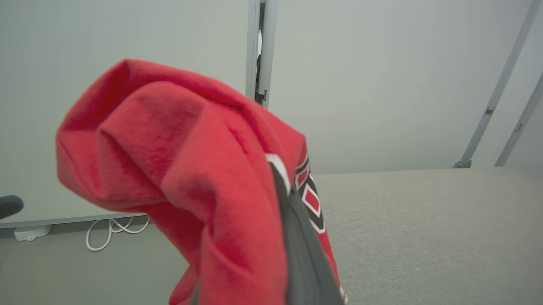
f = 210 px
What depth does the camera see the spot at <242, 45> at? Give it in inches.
22.9
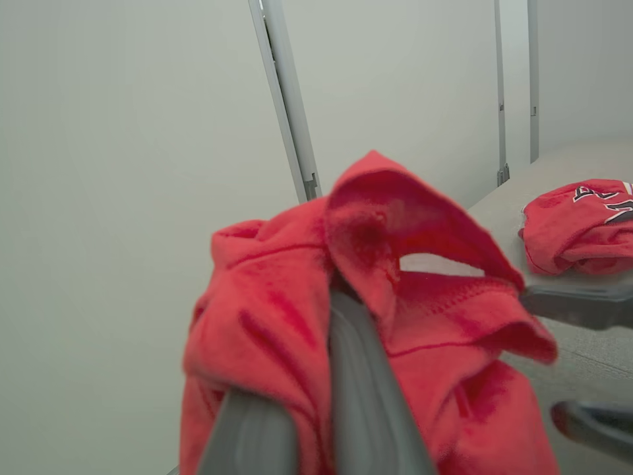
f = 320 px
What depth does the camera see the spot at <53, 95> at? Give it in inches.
17.1
